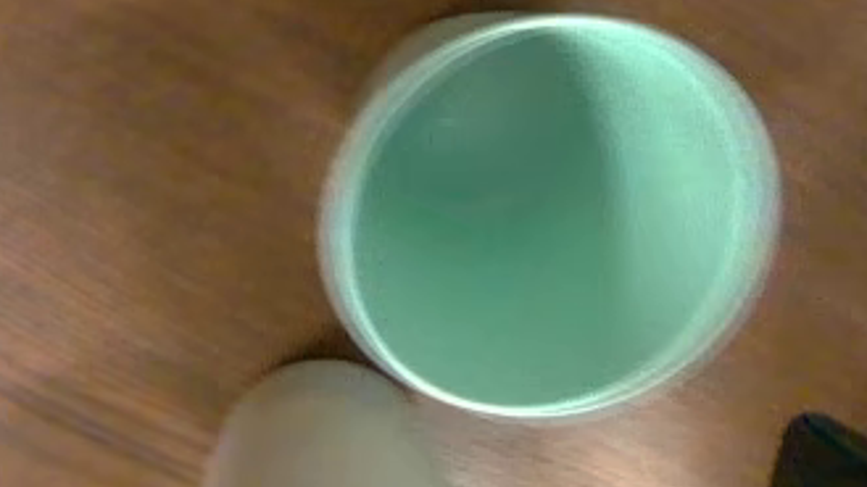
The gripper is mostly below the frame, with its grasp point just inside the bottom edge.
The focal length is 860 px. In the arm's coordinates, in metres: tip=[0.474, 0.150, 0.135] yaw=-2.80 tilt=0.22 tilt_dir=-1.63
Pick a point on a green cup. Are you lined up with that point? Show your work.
Green cup: pixel (549, 227)
Where the gripper would land: (341, 156)
Offset right in the image ≈ 0.055 m
Offset up in the image ≈ -0.016 m
Image right, in the arm's axes = (cos(yaw), sin(yaw)) = (cos(-2.80), sin(-2.80)) = (-0.942, -0.335)
Image up, in the arm's axes = (-sin(yaw), cos(yaw)) = (0.335, -0.942)
Move = offset right · image right + offset up · image up = 0.055 · (-0.942, -0.335) + (-0.016) · (0.335, -0.942) = (-0.057, -0.003) m
Goal = tip + move = (0.474, 0.150) + (-0.057, -0.003) = (0.417, 0.147) m
Length of the move = √((-0.057)² + (-0.003)²) = 0.057 m
Lined up (within 0.02 m)? 0.057 ≥ 0.02, so no
